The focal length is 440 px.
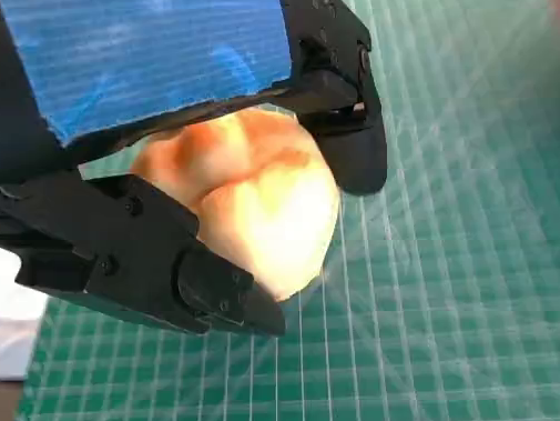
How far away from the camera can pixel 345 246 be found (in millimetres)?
182

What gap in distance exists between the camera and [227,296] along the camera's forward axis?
0.100 metres

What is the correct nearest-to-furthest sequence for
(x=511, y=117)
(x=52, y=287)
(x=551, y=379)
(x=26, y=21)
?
(x=26, y=21), (x=52, y=287), (x=551, y=379), (x=511, y=117)

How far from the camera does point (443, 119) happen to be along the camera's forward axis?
206mm

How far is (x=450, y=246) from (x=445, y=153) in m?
0.047

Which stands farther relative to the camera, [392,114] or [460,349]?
[392,114]

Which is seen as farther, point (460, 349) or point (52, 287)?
point (460, 349)

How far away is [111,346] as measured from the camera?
0.180 meters

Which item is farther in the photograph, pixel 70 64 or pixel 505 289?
pixel 505 289

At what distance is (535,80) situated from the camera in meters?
0.207

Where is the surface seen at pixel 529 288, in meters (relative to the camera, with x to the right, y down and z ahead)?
(0.093, 0.029, 0.157)

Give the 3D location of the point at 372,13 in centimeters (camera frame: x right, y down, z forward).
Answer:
(5.5, -11.8, 25.8)

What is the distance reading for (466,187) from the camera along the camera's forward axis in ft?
0.605

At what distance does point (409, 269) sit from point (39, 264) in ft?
0.434

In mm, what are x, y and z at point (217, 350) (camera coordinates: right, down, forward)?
(-24, 54, 170)

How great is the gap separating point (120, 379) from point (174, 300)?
103 millimetres

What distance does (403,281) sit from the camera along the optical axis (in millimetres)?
169

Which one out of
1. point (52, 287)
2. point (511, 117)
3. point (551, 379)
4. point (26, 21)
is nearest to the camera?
point (26, 21)

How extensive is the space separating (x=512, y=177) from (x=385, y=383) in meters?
0.103

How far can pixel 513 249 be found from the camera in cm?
16.6

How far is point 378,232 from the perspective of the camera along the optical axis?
18.2 cm

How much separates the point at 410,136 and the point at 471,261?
0.068m

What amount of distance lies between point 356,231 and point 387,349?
0.050 m
